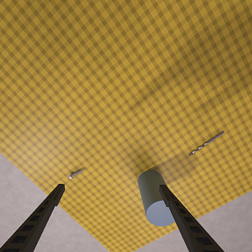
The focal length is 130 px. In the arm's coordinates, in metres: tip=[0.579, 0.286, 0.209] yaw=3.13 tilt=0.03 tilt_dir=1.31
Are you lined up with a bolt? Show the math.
Bolt: pixel (74, 174)
Going straight down, the gripper lands at: (112, 144)
Error right in the image ≈ -0.074 m
Error up in the image ≈ -0.062 m
Image right, in the arm's axes = (cos(yaw), sin(yaw)) = (cos(3.13), sin(3.13)) = (-1.000, 0.012)
Image up, in the arm's axes = (-sin(yaw), cos(yaw)) = (-0.012, -1.000)
Move = error right · image right + error up · image up = -0.074 · (-1.000, 0.012) + (-0.062) · (-0.012, -1.000) = (0.075, 0.061) m
Goal = tip + move = (0.579, 0.286) + (0.075, 0.061) = (0.654, 0.347) m
Distance to move = √(0.075² + 0.061²) = 0.097 m
Lined up (within 0.02 m)? 0.097 ≥ 0.02, so no
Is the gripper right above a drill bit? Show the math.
Drill bit: pixel (207, 142)
Going straight down, the gripper lands at: (112, 144)
Error right in the image ≈ 0.173 m
Error up in the image ≈ 0.007 m
Image right, in the arm's axes = (cos(yaw), sin(yaw)) = (cos(3.13), sin(3.13)) = (-1.000, 0.012)
Image up, in the arm's axes = (-sin(yaw), cos(yaw)) = (-0.012, -1.000)
Move = error right · image right + error up · image up = 0.173 · (-1.000, 0.012) + 0.007 · (-0.012, -1.000) = (-0.173, -0.005) m
Goal = tip + move = (0.579, 0.286) + (-0.173, -0.005) = (0.406, 0.281) m
Distance to move = √((-0.173)² + (-0.005)²) = 0.173 m
Lined up (within 0.02 m)? 0.173 ≥ 0.02, so no
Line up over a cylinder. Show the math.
Cylinder: pixel (153, 199)
Going straight down, the gripper lands at: (112, 144)
Error right in the image ≈ 0.063 m
Error up in the image ≈ -0.058 m
Image right, in the arm's axes = (cos(yaw), sin(yaw)) = (cos(3.13), sin(3.13)) = (-1.000, 0.012)
Image up, in the arm's axes = (-sin(yaw), cos(yaw)) = (-0.012, -1.000)
Move = error right · image right + error up · image up = 0.063 · (-1.000, 0.012) + (-0.058) · (-0.012, -1.000) = (-0.062, 0.059) m
Goal = tip + move = (0.579, 0.286) + (-0.062, 0.059) = (0.517, 0.345) m
Distance to move = √((-0.062)² + 0.059²) = 0.086 m
Already lined up (within 0.02 m)? 0.086 ≥ 0.02, so no
